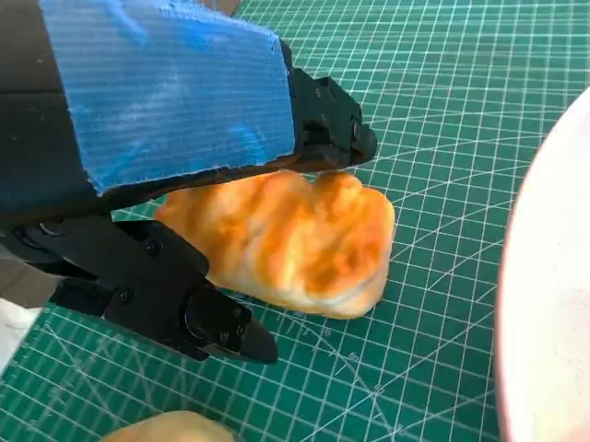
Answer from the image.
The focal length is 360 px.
Operator: What depth does the camera see the surface at (x=422, y=34) at (cm)? Roughly is fine. Number only.
Robot: 24
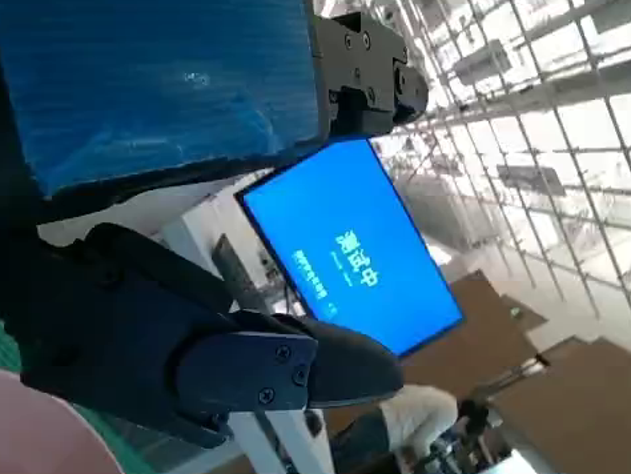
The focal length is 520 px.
Operator: What depth does the camera see the surface at (x=378, y=223) at (cm)? Roughly is fine. Number only.
Robot: 131
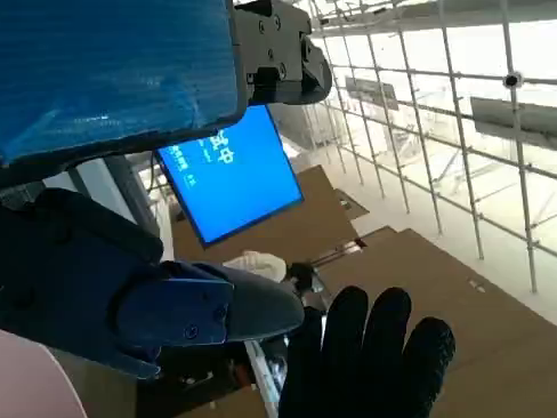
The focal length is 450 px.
Operator: What depth does the camera see the surface at (x=400, y=279) at (cm)? Roughly is fine. Number only.
Robot: 303
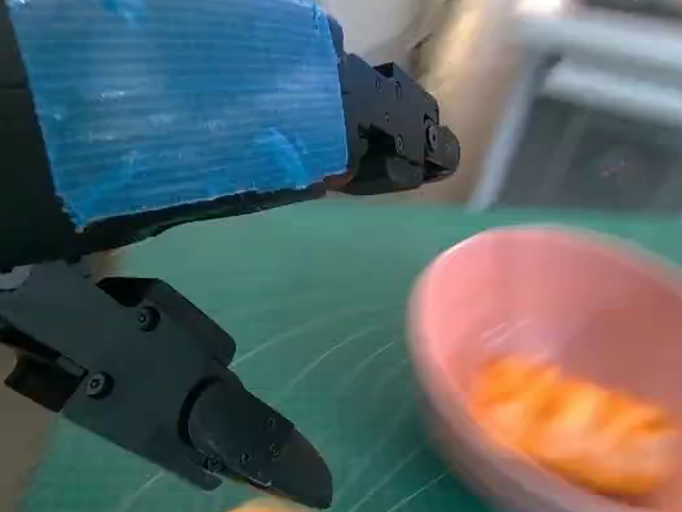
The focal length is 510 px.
Operator: What depth does the camera see the bowl at (x=521, y=347) at (cm)? Roughly is fine. Number only.
Robot: 35
